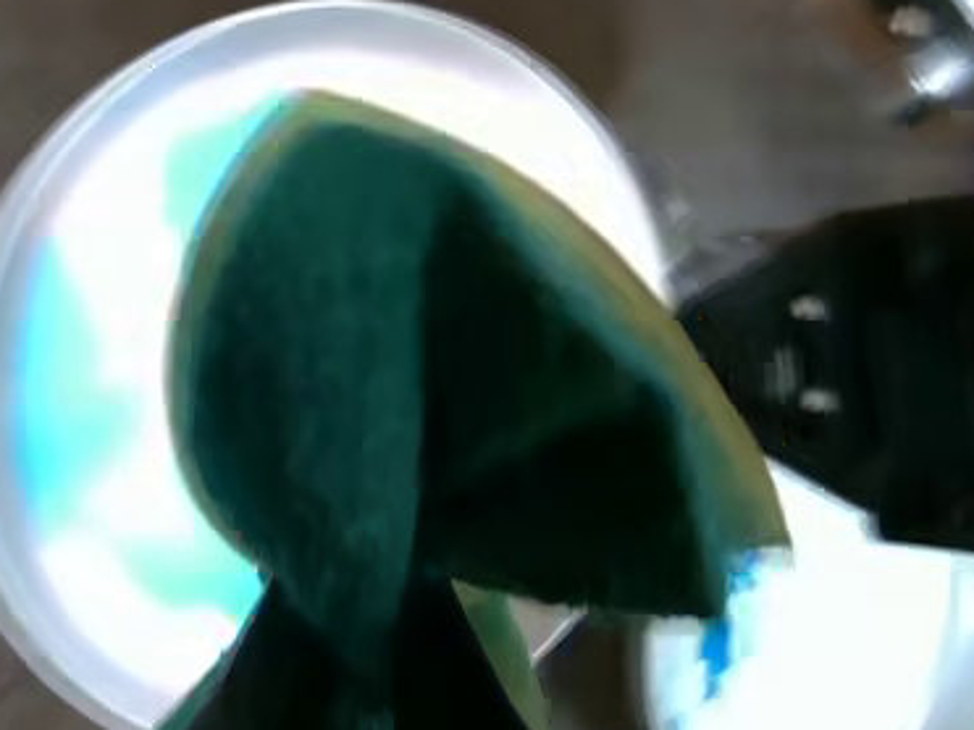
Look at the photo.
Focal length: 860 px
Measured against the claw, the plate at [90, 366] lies left.
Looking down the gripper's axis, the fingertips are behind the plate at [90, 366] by 10.1 cm.
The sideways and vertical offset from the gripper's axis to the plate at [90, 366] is 6.4 cm left and 3.2 cm down.
